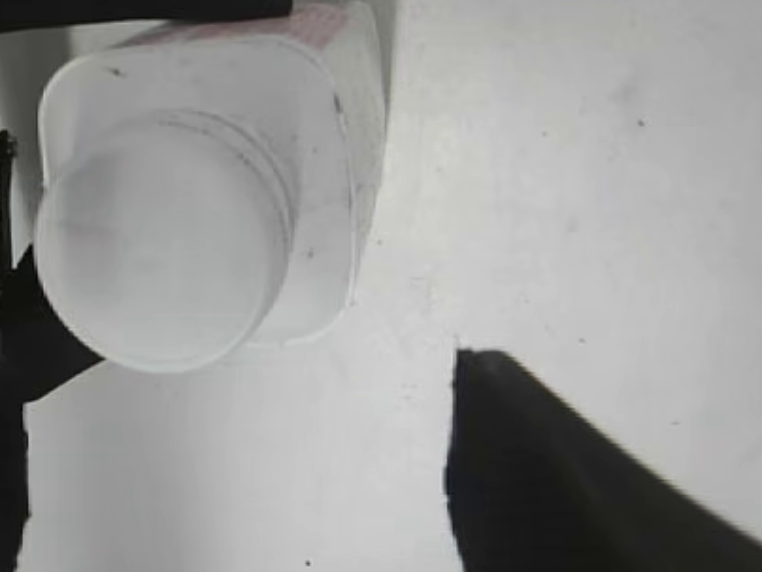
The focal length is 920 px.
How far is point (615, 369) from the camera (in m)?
0.26
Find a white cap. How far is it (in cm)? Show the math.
Pixel: (165, 219)
Endpoints: (45, 291), (285, 195)
Apparent size = sqrt((285 - 45)**2 + (291 - 195)**2) = 258 px
Actual size ~ 3.9 cm
Distance from the camera = focal length * actual size / apparent size = 920 * 3.9 / 258 = 13.9 cm
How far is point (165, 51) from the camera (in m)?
0.16
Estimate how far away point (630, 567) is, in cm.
7.3
